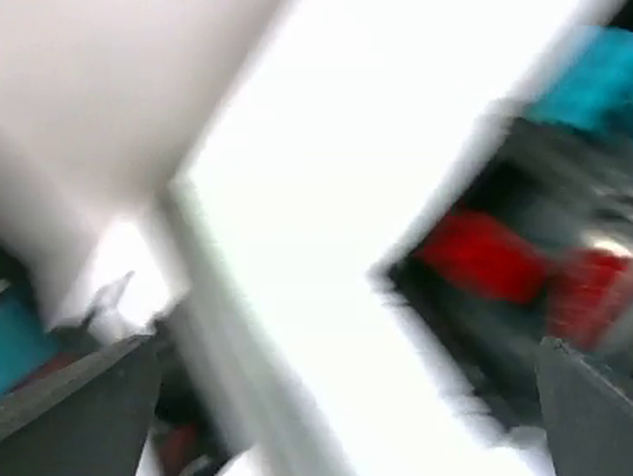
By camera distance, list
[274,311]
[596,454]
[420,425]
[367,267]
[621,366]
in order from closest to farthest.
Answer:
[596,454]
[621,366]
[420,425]
[367,267]
[274,311]

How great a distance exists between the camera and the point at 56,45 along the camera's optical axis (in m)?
0.713

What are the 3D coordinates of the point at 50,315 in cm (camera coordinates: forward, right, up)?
(25.5, -9.9, -2.9)

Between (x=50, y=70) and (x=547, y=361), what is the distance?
0.699 m

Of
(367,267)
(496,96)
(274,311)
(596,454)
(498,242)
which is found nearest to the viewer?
(596,454)

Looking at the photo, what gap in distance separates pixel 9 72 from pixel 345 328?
1.494 feet

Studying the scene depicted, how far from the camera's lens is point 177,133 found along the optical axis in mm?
813

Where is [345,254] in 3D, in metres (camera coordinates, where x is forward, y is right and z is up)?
(0.542, 0.024, -0.013)

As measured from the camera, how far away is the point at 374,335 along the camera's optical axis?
491mm

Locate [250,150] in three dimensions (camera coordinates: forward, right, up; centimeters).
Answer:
(70.1, -6.7, 9.0)

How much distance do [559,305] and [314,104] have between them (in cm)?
33.9

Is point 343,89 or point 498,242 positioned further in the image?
point 343,89

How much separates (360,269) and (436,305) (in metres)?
0.121

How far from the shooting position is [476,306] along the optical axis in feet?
1.396

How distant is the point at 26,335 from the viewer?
0.790ft

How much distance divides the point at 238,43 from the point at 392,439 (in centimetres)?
51.0

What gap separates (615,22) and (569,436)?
0.345 metres

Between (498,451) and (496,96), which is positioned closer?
(498,451)

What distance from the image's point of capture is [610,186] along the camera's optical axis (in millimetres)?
303

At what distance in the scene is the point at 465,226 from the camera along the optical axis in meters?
0.406

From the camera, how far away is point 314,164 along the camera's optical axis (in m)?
0.612

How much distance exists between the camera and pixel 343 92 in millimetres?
614

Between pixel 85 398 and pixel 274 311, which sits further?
pixel 274 311
